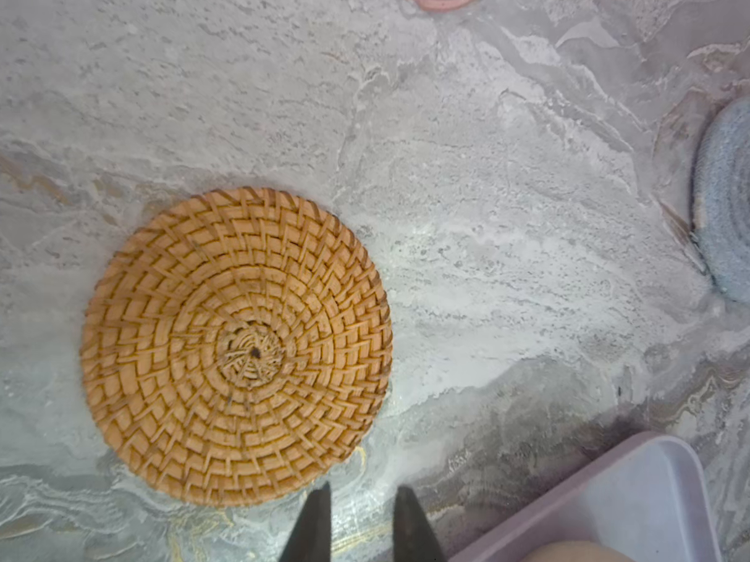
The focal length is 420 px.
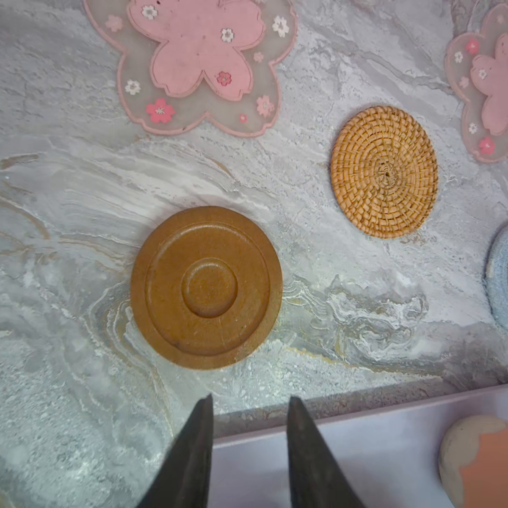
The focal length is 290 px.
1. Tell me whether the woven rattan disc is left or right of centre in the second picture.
right
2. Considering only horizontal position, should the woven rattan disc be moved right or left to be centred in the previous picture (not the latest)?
right
